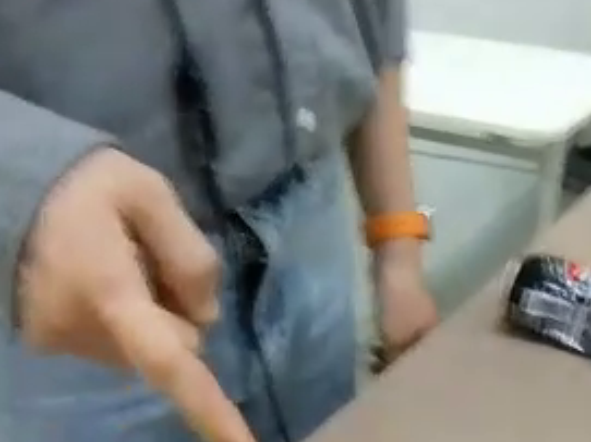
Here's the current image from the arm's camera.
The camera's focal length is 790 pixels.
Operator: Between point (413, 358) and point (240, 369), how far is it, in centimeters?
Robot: 12.7 centimeters.
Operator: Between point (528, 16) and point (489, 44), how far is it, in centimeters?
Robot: 163.2 centimeters.
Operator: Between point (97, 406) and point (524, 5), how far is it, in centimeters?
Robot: 290.9 centimeters.
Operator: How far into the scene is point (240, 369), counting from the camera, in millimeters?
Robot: 562 millimeters.
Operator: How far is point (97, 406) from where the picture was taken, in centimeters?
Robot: 51.1 centimeters.
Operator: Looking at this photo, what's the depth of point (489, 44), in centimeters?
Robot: 160.7 centimeters.
